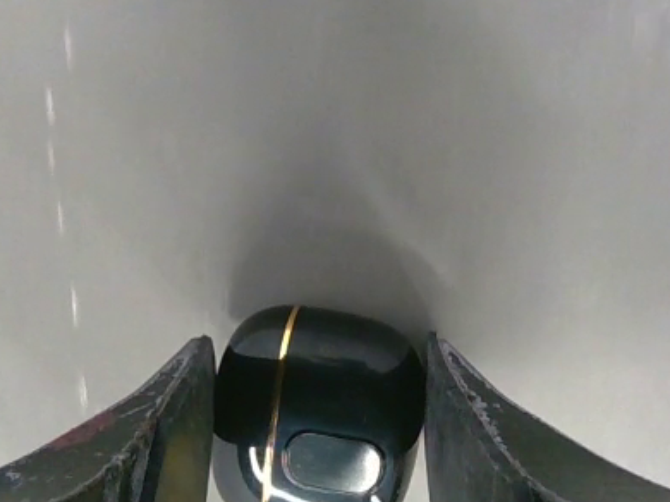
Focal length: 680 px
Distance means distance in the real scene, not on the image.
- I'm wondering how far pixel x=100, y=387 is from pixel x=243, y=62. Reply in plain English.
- The Euclidean distance from pixel x=243, y=62 to pixel x=100, y=387 measures 9.4 cm.
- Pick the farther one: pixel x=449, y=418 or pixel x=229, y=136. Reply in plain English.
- Comparing how far pixel x=449, y=418 and pixel x=229, y=136 are from the camera, the farther is pixel x=229, y=136.
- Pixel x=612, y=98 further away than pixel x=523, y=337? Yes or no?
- No
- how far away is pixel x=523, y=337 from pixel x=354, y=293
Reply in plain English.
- distance from pixel x=354, y=293 to pixel x=523, y=337 is roughly 3.7 cm
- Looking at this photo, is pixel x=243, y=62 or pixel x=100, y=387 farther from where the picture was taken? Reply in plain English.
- Of pixel x=243, y=62 and pixel x=100, y=387, the more remote from the camera is pixel x=100, y=387.
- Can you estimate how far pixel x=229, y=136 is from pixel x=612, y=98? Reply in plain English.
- The actual distance between pixel x=612, y=98 and pixel x=229, y=136 is close to 7.4 cm.
